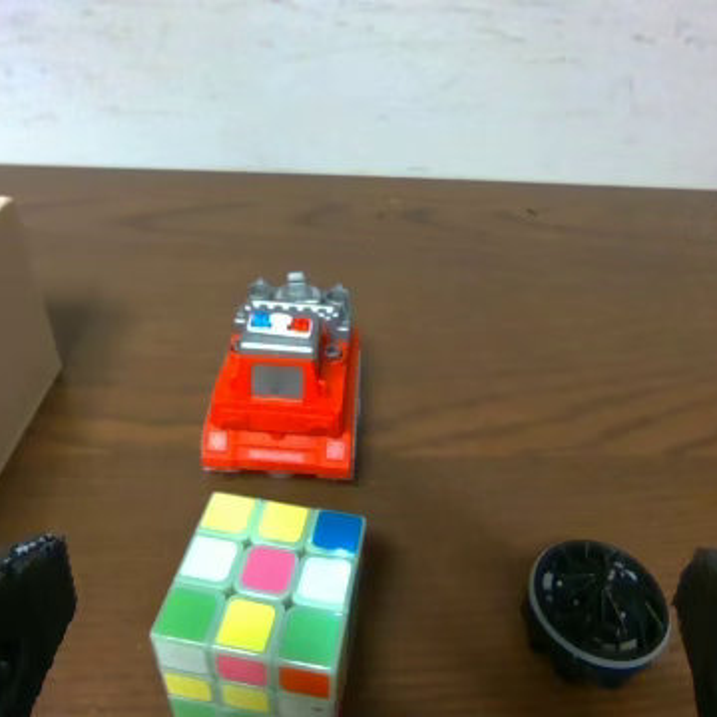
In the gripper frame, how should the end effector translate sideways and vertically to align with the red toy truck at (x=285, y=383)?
3.7 centimeters left and 5.7 centimeters down

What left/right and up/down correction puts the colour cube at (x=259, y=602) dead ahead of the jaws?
3.3 centimeters left and 7.8 centimeters down

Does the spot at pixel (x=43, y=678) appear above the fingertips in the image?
no

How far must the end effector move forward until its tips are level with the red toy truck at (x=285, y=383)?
~18.0 centimeters

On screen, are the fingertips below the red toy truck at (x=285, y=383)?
yes

